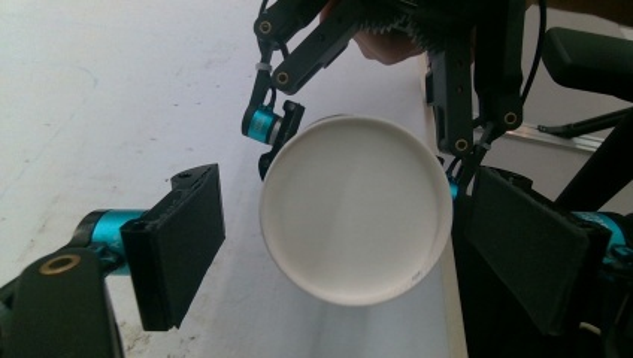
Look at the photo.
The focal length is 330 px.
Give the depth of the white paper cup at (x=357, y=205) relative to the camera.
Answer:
9.7cm
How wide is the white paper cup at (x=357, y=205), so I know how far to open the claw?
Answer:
5.5cm
